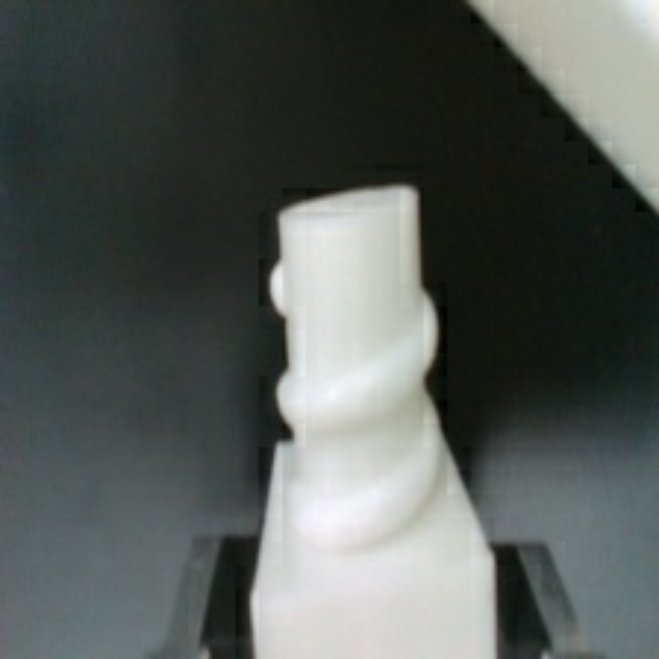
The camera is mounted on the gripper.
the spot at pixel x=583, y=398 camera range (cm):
10.6
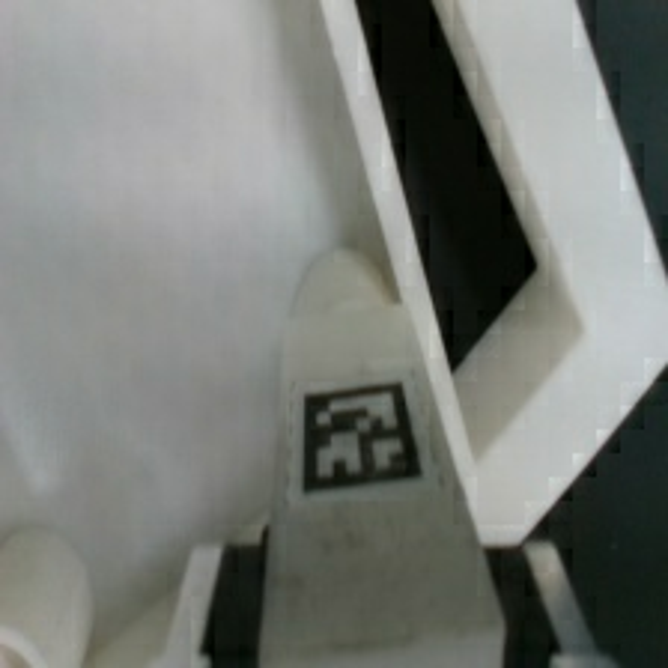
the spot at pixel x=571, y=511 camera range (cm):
16.4
